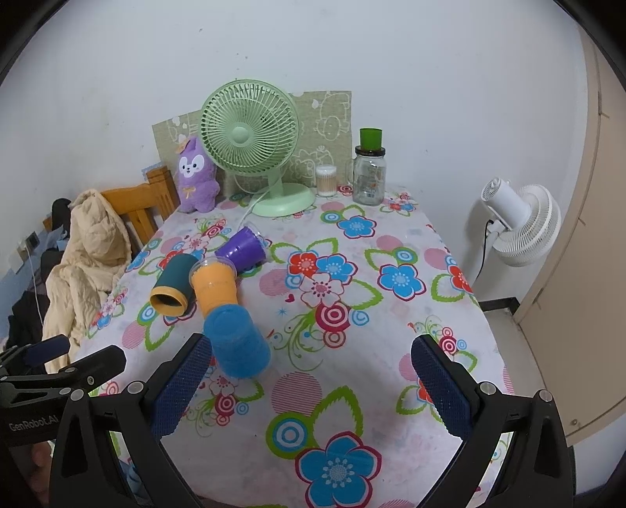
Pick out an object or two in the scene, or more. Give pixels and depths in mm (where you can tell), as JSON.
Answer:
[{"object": "white floor fan", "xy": [520, 227]}, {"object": "floral-clothed bench", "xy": [391, 332], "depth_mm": 302}, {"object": "plain white wall", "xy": [391, 59]}, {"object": "beige door", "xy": [587, 274]}]

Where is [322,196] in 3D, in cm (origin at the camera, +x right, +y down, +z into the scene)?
(3.1, -19.2, 63.4)

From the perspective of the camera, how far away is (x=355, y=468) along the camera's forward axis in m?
0.177

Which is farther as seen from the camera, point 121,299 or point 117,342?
point 121,299

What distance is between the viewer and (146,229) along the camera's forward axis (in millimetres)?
741

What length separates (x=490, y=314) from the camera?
3.579 ft

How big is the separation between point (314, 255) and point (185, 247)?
0.986ft

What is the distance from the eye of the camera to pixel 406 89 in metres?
0.487

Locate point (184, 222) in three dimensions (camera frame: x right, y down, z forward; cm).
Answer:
(-35.4, -12.6, 59.9)

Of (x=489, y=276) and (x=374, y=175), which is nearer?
(x=374, y=175)

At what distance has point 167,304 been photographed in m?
0.357

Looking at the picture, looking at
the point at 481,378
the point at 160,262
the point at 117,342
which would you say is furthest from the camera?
the point at 160,262

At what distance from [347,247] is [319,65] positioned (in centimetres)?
48.5

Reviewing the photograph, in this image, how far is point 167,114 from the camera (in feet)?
1.706

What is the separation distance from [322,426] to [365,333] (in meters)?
0.135

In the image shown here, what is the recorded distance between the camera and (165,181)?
62.0 centimetres

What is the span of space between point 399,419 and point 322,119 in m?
0.669

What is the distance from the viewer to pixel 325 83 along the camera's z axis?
0.494 metres
